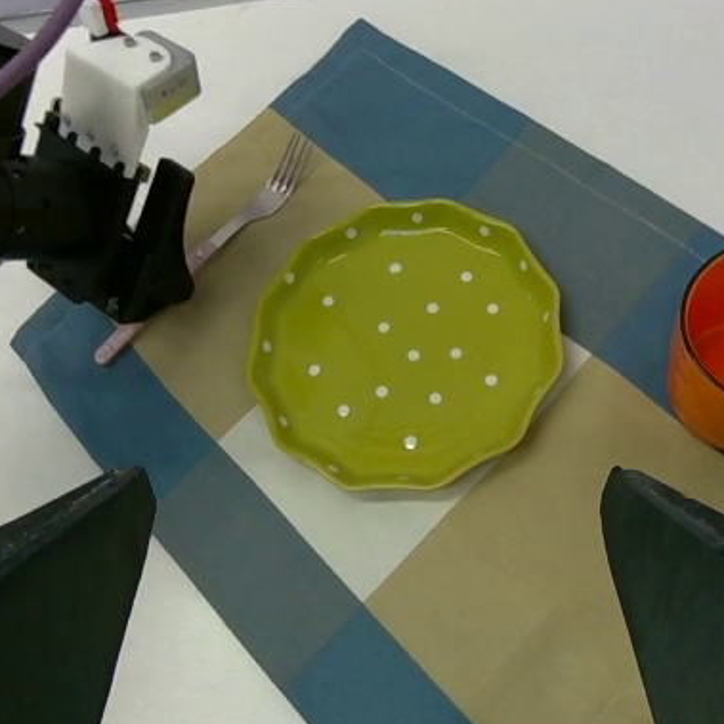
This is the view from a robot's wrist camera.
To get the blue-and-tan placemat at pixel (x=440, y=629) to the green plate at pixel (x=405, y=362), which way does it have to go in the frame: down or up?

up

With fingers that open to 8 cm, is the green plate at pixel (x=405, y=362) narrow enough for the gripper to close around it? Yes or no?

no

